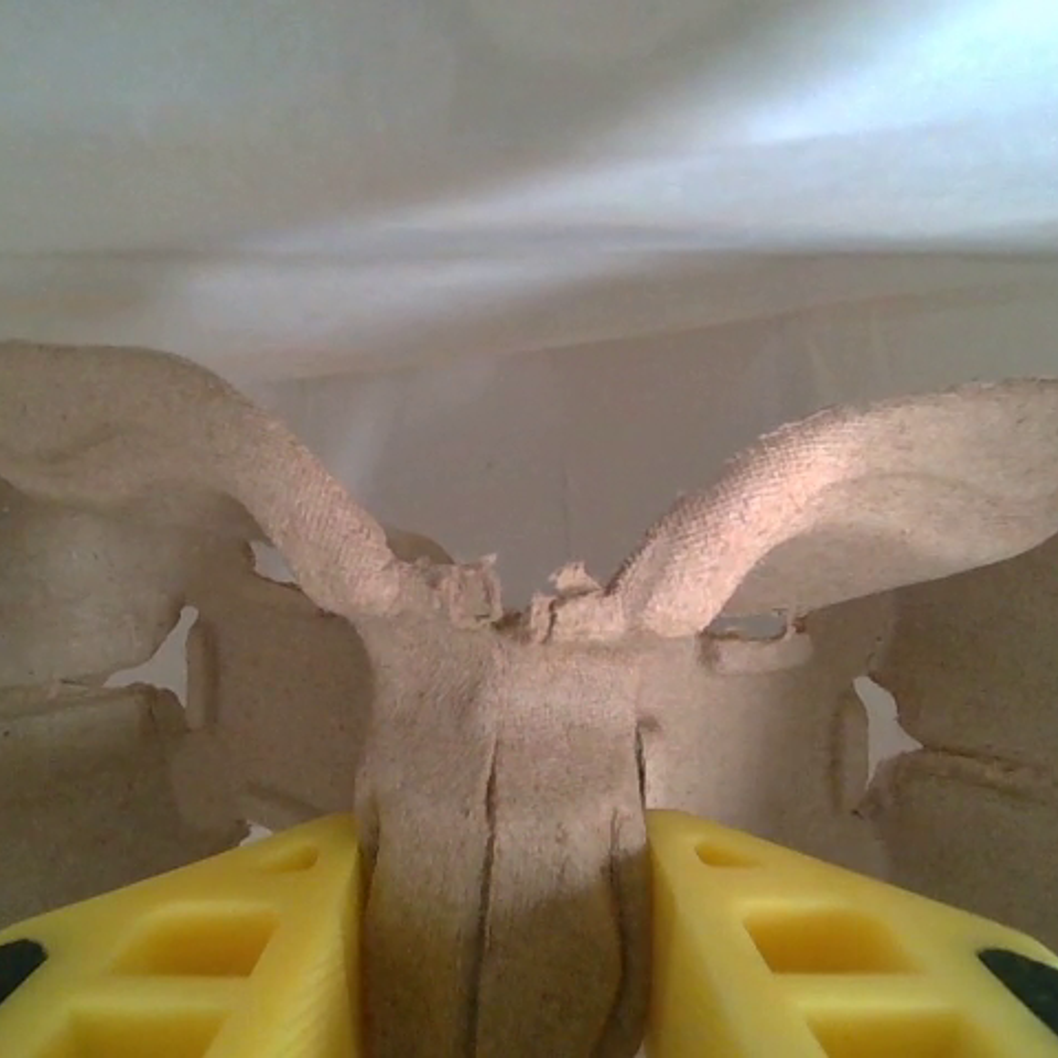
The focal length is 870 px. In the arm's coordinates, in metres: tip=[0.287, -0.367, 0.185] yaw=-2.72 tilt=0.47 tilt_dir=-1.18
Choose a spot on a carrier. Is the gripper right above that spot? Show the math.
Carrier: at (87, 640)
Where the gripper would land: (505, 851)
Gap right in the image ≈ -0.060 m
Gap up in the image ≈ 0.020 m
Image right, in the arm's axes = (cos(yaw), sin(yaw)) = (cos(-2.72), sin(-2.72)) = (-0.912, -0.409)
Image up, in the arm's axes = (-sin(yaw), cos(yaw)) = (0.409, -0.912)
Move = gap right × image right + gap up × image up = -0.060 × (-0.912, -0.409) + 0.020 × (0.409, -0.912) = (0.063, 0.006) m
New position = tip + move = (0.287, -0.367) + (0.063, 0.006) = (0.350, -0.361) m
Length of the move = √(0.063² + 0.006²) = 0.063 m
Lined up (within 0.02 m)? 0.063 ≥ 0.02, so no
